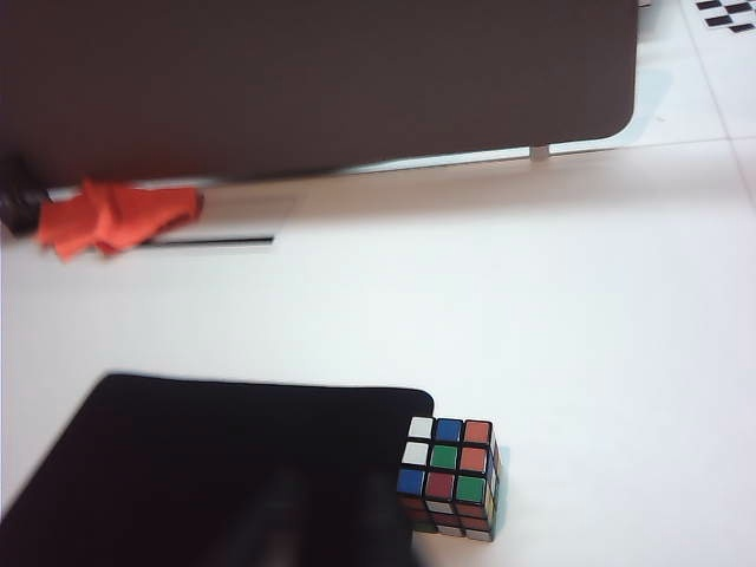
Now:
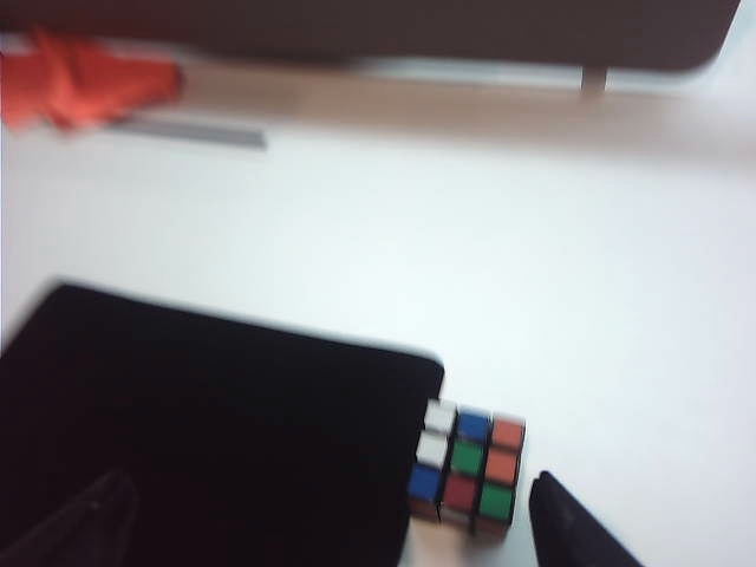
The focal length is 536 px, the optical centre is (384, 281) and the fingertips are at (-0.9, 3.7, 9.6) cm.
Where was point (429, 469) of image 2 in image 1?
[413, 470]
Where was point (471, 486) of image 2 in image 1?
[450, 478]
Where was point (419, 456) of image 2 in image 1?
[405, 462]
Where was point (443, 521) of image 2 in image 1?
[437, 524]
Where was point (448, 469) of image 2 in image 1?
[429, 468]
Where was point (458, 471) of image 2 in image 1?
[438, 468]
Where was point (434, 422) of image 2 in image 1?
[416, 434]
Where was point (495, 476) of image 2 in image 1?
[468, 467]
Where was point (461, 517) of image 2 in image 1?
[444, 507]
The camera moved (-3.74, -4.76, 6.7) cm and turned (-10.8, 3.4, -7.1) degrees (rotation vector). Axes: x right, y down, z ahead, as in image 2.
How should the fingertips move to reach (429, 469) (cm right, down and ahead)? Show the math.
In image 1: (413, 470)
Lens distortion: small
Corrected for the turn = (413, 470) rotated by (10.8, -3.4, 7.1) degrees = (364, 363)
Disparity in y = 363 - 469 = -106 px
Pixels from centre = 363 - 281 = 82 px
Depth = (focal length * move down - pixels from centre * move ahead) / disparity = (536 * (-4.76) - 82 * 6.7) / (-106) = (-2551.36 - 549.4) / (-106) = -3100.76 / (-106) = 29.3 cm
Right of the camera = (x - centre x) * depth / focal length = (429 - 384) * 29.3 / 536 = 2.5 cm
Down from the camera = (y - centre y) * depth / focal length = (469 - 281) * 29.3 / 536 = 10.3 cm
From the fingertips = (right, down, depth) - fingertips = (2.5, 10.3, 29.3) - (-0.9, 3.7, 9.6) = (3.4, 6.6, 19.7) cm
Would closing now pinch that exact spot? no
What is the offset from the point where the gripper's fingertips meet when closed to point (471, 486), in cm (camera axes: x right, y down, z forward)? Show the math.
In image 1: (450, 478)
Lens distortion: small
Corrected for the turn = (450, 478) rotated by (10.8, -3.4, 7.1) degrees = (398, 373)
Disparity in y = 373 - 486 = -113 px
Pixels from centre = 373 - 281 = 92 px
Depth = (focal length * move down - pixels from centre * move ahead) / disparity = (536 * (-4.76) - 92 * 6.7) / (-113) = (-2551.36 - 616.4) / (-113) = -3167.76 / (-113) = 28.0 cm
Right of the camera = (x - centre x) * depth / focal length = (471 - 384) * 28.0 / 536 = 4.5 cm
Down from the camera = (y - centre y) * depth / focal length = (486 - 281) * 28.0 / 536 = 10.7 cm
From the fingertips = (right, down, depth) - fingertips = (4.5, 10.7, 28.0) - (-0.9, 3.7, 9.6) = (5.4, 7.0, 18.4) cm
Would closing now pinch that exact spot? no
